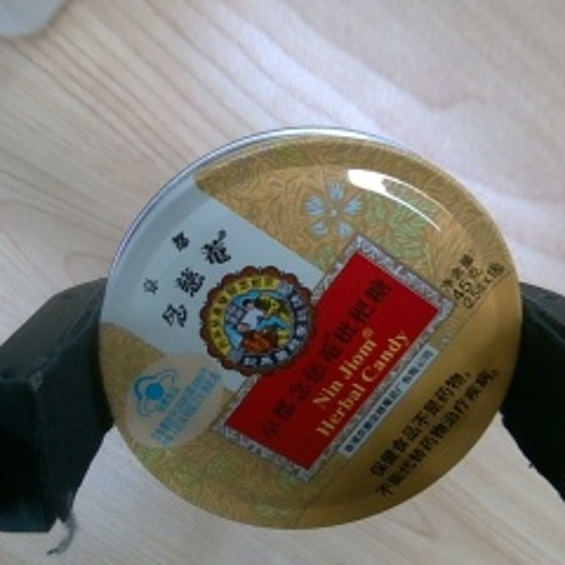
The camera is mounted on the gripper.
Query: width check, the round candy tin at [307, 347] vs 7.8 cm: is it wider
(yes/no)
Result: No
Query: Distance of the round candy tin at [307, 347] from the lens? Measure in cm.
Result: Along the camera's viewing axis, the round candy tin at [307, 347] is 7.2 cm out.
